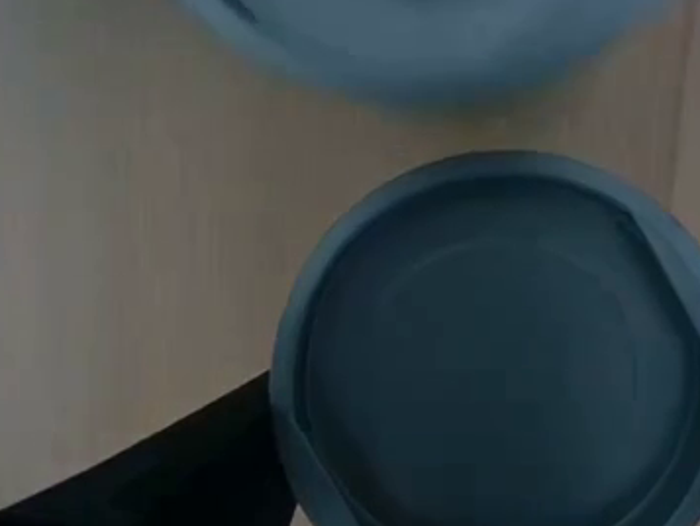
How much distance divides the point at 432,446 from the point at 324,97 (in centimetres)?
11.6

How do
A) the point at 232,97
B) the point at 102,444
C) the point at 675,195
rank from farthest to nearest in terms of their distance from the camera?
the point at 102,444 > the point at 232,97 > the point at 675,195

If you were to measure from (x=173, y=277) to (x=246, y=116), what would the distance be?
0.051 meters

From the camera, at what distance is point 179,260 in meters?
0.194

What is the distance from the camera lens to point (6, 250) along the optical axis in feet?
0.673

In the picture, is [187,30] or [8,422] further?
[8,422]

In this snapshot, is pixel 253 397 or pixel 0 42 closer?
pixel 253 397

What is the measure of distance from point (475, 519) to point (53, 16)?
0.178 metres

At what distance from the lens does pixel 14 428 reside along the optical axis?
0.212 m

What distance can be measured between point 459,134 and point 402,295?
0.095 meters

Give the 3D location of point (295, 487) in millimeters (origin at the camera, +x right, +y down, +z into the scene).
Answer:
(-7, 31, 88)

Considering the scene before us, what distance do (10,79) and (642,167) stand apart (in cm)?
18.0

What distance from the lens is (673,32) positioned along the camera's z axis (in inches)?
6.25

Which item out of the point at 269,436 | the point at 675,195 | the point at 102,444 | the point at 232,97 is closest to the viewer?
the point at 269,436

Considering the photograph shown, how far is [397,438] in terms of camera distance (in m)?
0.091

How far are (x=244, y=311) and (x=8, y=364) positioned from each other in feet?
0.251

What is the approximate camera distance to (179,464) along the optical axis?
70 mm

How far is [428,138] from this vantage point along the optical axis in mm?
175

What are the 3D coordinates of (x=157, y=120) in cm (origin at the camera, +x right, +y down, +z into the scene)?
(-5.3, -4.0, 19.0)

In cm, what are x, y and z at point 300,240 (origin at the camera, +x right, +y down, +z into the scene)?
(-1.3, -0.6, 18.6)

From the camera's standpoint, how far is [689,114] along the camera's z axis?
0.525 ft

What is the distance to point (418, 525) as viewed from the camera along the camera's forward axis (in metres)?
0.091

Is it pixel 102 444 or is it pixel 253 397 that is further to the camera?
pixel 102 444
